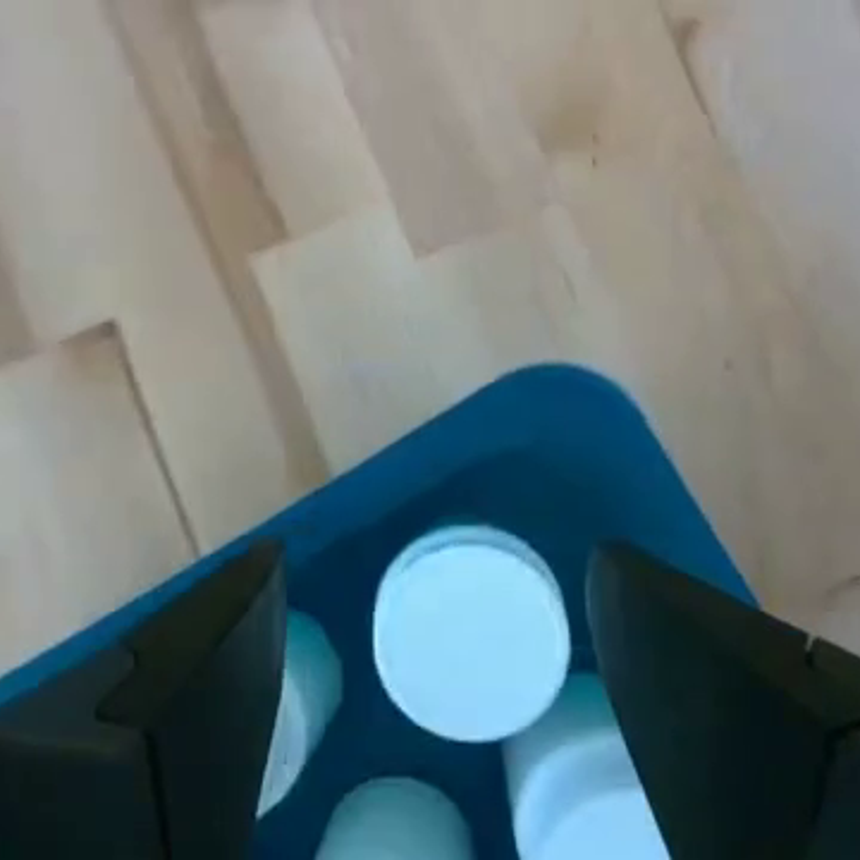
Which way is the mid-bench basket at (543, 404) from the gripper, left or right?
right
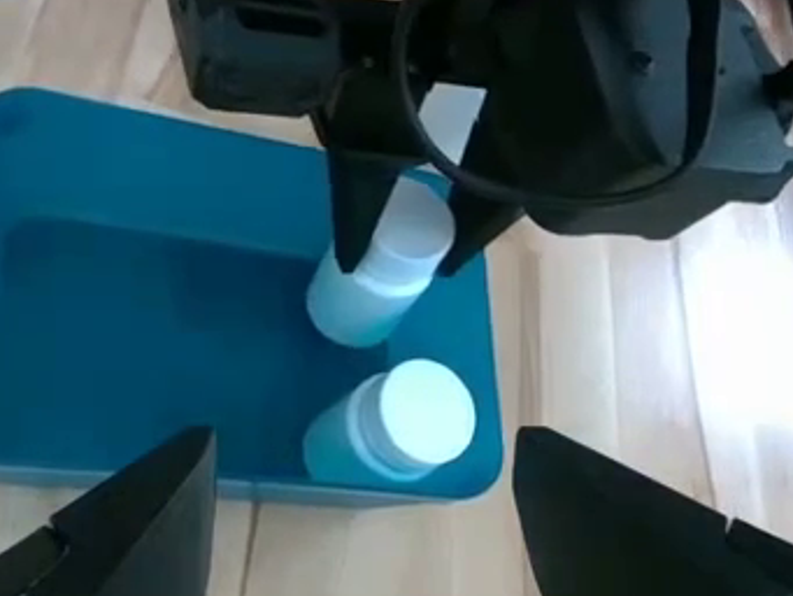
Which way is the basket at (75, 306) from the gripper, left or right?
left
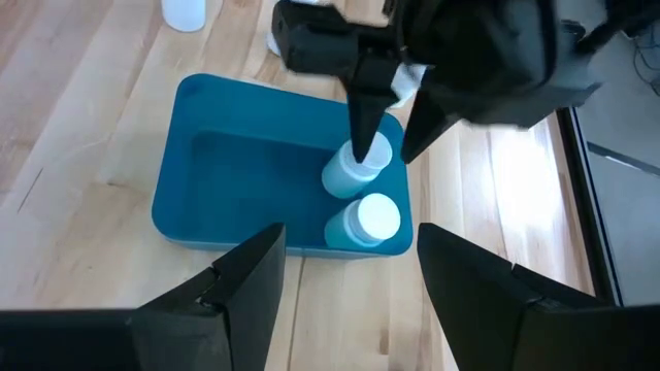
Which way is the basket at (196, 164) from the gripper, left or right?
left
